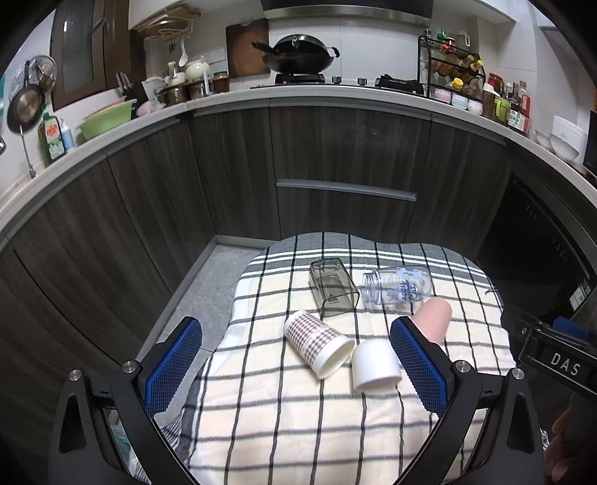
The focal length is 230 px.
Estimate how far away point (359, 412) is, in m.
0.260
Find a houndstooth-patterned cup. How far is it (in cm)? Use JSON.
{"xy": [317, 343], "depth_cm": 28.9}
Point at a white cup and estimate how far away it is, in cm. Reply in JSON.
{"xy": [375, 366], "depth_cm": 25.8}
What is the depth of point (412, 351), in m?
0.084
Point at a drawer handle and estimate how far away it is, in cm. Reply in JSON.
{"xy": [344, 190], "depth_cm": 88.8}
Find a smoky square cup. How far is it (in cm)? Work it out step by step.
Pixel: (333, 287)
Opposite edges: (324, 258), (342, 313)
Span in the image = √((342 − 324)² + (313 − 258)²) = 58 px
True span ≈ 10.5 cm
Depth = focal length × true span / span in the image = 230 × 10.5 / 58 = 41.6 cm
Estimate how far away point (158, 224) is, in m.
0.773
